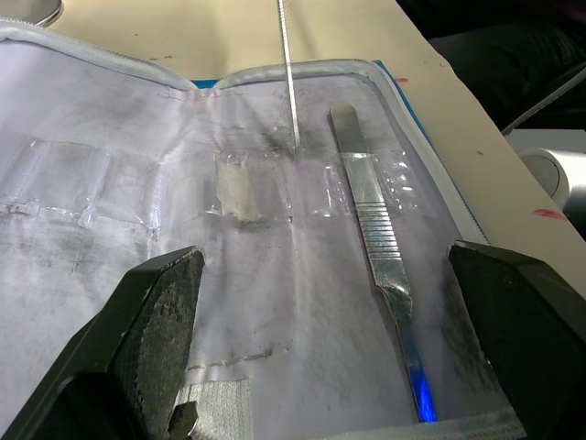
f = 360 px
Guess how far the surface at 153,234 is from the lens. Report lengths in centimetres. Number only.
10.5
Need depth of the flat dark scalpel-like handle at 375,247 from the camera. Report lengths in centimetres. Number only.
10.8
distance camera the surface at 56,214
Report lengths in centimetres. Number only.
10.1
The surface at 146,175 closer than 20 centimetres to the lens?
Yes
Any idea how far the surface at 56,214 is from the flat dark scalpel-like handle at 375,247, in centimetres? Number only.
9.3
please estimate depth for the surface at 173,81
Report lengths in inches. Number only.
6.4
